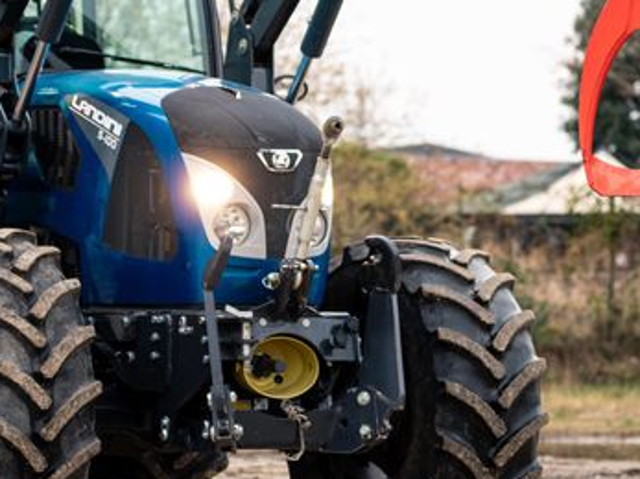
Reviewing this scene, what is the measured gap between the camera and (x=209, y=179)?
8.70m

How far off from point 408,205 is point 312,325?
20.6 meters

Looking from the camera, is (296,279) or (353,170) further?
(353,170)

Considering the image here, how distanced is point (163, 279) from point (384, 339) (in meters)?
0.92

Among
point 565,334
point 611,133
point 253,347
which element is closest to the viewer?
point 253,347

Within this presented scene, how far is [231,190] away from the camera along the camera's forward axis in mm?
8749

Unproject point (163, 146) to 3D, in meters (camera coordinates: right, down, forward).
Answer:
(-0.61, -0.37, 8.71)

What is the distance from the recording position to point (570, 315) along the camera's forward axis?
2491 cm

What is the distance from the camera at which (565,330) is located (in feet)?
81.4

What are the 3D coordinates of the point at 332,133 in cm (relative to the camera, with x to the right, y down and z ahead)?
(5, -40, 845)

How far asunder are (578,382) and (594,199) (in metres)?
3.31

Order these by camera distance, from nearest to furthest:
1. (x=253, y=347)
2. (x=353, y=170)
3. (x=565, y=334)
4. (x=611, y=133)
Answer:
1. (x=253, y=347)
2. (x=565, y=334)
3. (x=353, y=170)
4. (x=611, y=133)

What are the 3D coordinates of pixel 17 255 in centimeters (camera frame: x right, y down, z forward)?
(-113, 6, 834)

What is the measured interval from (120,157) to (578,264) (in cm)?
1710

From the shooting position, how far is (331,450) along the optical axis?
342 inches

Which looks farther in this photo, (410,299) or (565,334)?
(565,334)

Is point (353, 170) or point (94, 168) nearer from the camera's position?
point (94, 168)

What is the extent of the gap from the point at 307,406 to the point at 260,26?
1857mm

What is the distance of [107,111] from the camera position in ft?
29.5

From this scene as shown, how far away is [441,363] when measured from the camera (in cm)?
887

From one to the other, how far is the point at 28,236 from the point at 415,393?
5.47 ft

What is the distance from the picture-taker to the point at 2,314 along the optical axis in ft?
26.5

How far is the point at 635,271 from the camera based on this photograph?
81.9ft
